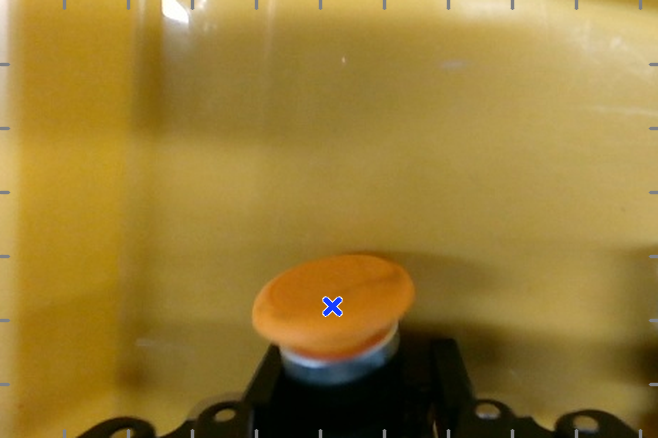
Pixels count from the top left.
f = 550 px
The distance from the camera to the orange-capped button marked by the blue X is 13 cm.
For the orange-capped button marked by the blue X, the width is 4 cm.
